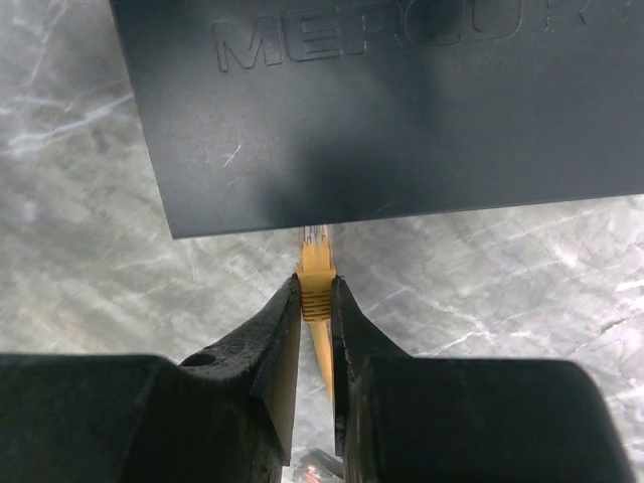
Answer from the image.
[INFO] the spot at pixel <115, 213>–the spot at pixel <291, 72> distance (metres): 0.087
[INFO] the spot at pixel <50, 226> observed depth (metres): 0.146
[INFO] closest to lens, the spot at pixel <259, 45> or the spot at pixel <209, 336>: spot at pixel <259, 45>
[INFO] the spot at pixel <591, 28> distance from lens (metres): 0.095
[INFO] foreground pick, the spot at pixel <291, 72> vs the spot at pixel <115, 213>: spot at pixel <291, 72>
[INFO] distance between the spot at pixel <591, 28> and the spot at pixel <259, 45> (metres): 0.081
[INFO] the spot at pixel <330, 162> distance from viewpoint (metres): 0.109
